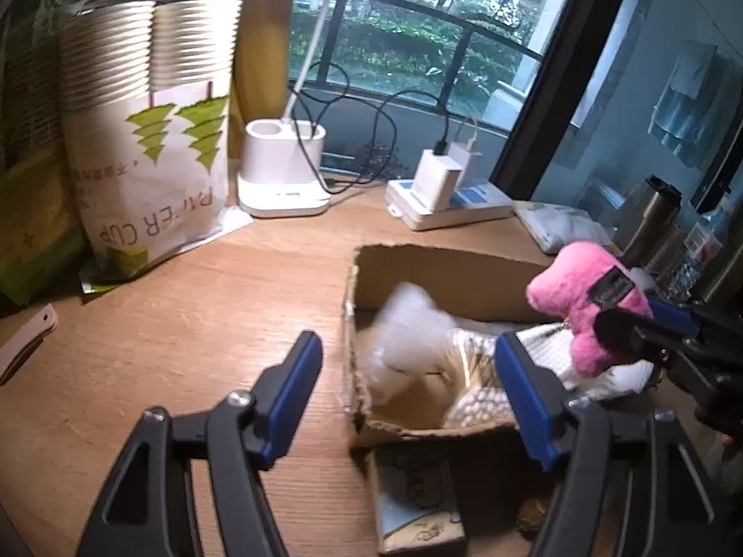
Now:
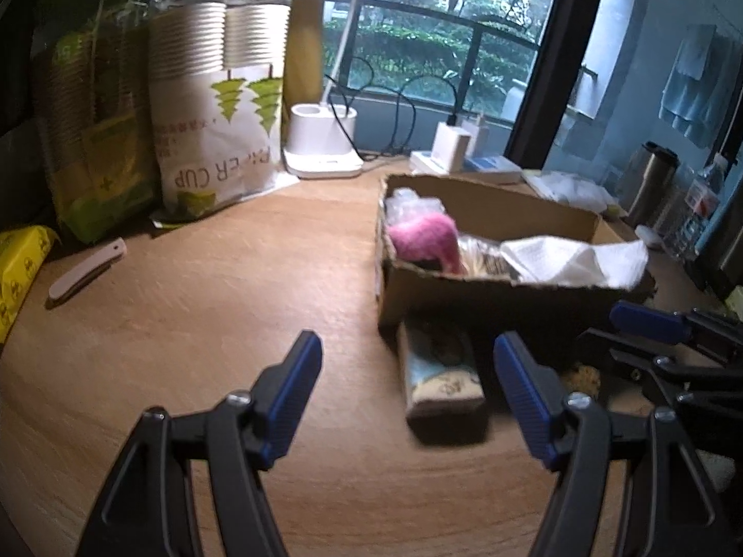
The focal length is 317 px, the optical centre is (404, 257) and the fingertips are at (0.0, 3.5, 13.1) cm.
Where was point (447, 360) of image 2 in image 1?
[425, 502]
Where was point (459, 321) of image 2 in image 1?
[439, 448]
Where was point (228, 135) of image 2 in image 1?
[155, 180]
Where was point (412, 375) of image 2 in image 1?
[385, 522]
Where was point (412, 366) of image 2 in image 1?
[384, 512]
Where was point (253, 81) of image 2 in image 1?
[186, 106]
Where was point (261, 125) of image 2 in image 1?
[198, 161]
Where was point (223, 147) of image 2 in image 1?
[150, 195]
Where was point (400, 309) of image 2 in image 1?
[373, 440]
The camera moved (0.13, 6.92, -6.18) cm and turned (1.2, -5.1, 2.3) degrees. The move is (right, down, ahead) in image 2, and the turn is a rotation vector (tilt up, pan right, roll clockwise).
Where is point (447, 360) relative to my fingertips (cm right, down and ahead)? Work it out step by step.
Same point in image 1: (425, 502)
Lens distortion: too large to triangulate
Depth ≈ 19.0 cm
Right of the camera ≈ 2.7 cm
Down from the camera ≈ 6.5 cm
Offset = (right, down, depth) − fingertips = (2.7, 6.5, 19.0) − (0.0, 3.5, 13.1) = (2.7, 3.0, 5.9) cm
Would closing now pinch that exact spot? no
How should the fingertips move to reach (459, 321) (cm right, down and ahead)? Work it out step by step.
Same point in image 1: (439, 448)
Lens distortion: too large to triangulate
Depth ≈ 22.1 cm
Right of the camera ≈ 3.9 cm
Down from the camera ≈ 4.6 cm
Offset = (right, down, depth) − fingertips = (3.9, 4.6, 22.1) − (0.0, 3.5, 13.1) = (3.9, 1.1, 9.0) cm
Would closing now pinch that exact spot? no
